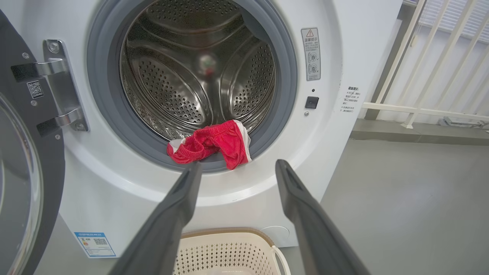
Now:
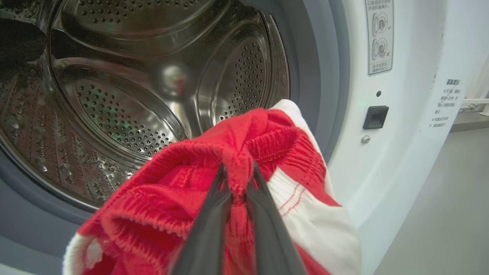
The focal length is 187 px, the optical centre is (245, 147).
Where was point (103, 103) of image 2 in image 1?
[155, 75]
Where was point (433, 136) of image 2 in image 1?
[343, 116]
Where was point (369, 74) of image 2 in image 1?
[307, 80]
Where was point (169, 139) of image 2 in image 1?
[197, 109]
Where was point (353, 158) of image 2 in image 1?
[300, 123]
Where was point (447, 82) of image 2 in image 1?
[349, 88]
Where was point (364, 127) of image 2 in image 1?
[305, 107]
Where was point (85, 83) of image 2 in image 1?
[145, 60]
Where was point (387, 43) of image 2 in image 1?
[317, 66]
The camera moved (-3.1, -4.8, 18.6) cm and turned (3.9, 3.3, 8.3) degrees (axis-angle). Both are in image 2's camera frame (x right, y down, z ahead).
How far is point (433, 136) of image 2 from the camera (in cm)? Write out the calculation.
Match in image 1: (343, 116)
Lens distortion: too large to triangulate
Depth by eye ≈ 18.1 cm
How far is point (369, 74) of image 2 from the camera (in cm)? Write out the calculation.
Match in image 1: (307, 80)
Lens distortion: small
Corrected for the turn = (307, 80) rotated by (-3.9, -3.3, -8.3) degrees = (285, 88)
Parallax in x = 285 − 369 = -84 px
Pixels from centre = 285 − 245 = 40 px
Depth = (focal length × move right − pixels from centre × move ahead) / parallax = (187 × (-3.1) − 40 × 18.6) / (-84) = (-579.7 − 744) / (-84) = -1323.7 / (-84) = 15.8 cm
